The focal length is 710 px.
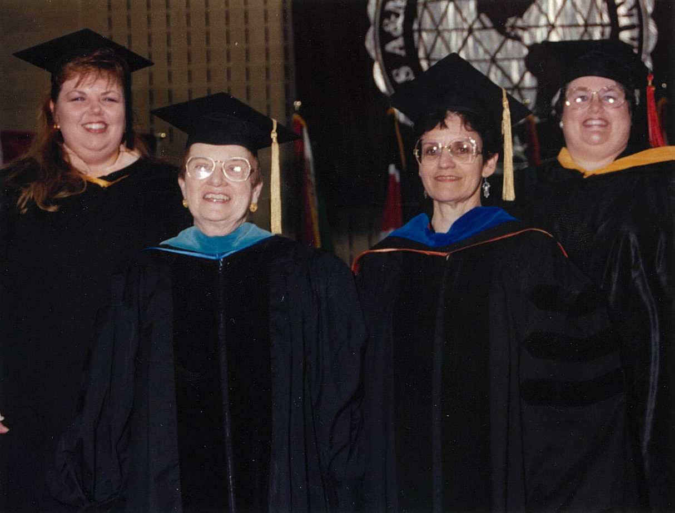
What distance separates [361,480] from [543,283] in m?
0.93

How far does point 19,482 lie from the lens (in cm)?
268

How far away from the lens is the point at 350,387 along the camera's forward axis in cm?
237

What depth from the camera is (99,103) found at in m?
2.65

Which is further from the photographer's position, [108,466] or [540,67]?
[540,67]

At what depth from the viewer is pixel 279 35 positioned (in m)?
2.96

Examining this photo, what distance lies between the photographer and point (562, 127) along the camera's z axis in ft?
9.13

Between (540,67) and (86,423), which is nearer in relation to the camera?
(86,423)

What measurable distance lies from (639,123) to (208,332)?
1799mm

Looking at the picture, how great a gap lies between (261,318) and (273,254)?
0.22 metres

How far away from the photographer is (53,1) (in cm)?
286

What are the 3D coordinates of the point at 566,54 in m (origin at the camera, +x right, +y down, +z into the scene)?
(0.89, -0.78, 2.77)

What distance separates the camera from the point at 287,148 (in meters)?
2.84

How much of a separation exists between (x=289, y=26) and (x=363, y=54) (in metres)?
0.33

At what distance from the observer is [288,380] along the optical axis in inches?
92.7

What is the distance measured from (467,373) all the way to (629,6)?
1.65 metres

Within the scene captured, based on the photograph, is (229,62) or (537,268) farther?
(229,62)

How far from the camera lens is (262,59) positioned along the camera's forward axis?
2.95m

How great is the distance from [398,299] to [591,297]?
666mm

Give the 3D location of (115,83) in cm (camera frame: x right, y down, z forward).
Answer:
(-83, -65, 268)

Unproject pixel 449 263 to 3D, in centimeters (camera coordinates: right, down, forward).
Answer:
(38, 2, 244)
